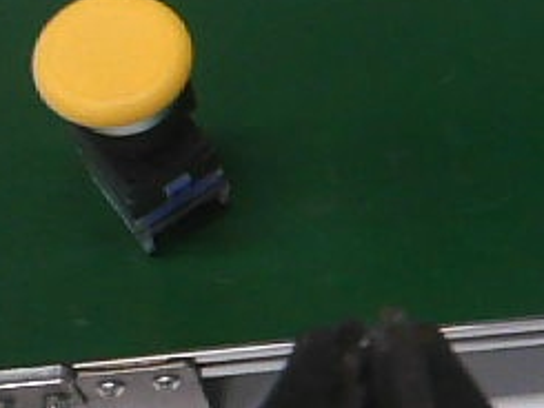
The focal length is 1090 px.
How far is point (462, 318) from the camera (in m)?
0.308
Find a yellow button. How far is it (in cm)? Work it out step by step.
Location: (112, 58)
Endpoints: (32, 59), (189, 59)
Apparent size = 189 - 32 = 157 px
Actual size ~ 3.8 cm
Distance = focal length * actual size / apparent size = 1090 * 3.8 / 157 = 26.4 cm
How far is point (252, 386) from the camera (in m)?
0.370
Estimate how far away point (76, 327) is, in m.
0.306
